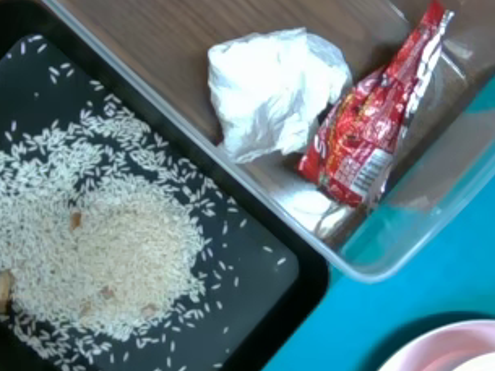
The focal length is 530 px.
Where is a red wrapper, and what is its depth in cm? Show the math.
Position in the image: (351, 153)
Edges: (331, 196), (438, 1)
Size in pixels = √((438 - 331)² + (196 - 1)²) = 222 px
Real size ≈ 13.4 cm
Distance from the camera = focal length × real size / size in pixels = 530 × 13.4 / 222 = 32.0 cm
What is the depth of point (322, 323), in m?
0.368
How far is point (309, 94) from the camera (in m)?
0.318
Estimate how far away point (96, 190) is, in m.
0.355
